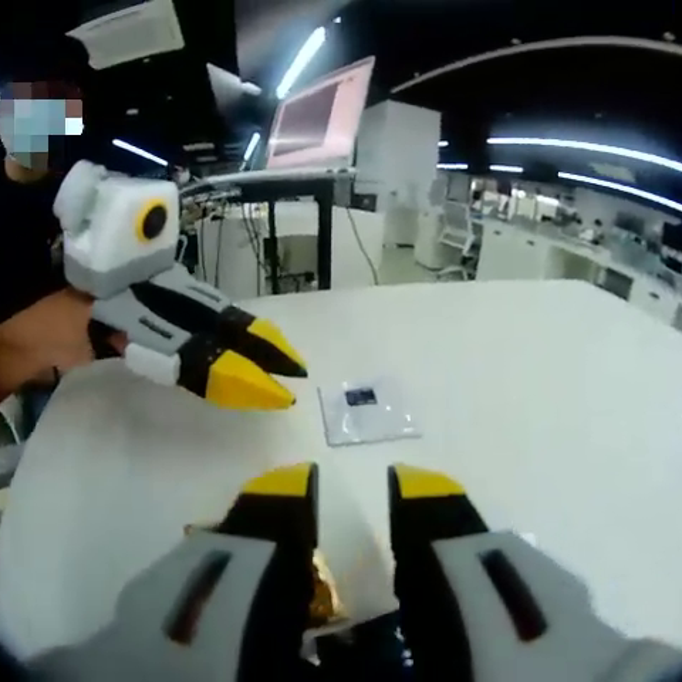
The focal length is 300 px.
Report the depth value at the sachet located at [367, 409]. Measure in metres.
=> 0.210
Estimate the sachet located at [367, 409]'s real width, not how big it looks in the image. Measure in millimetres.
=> 68
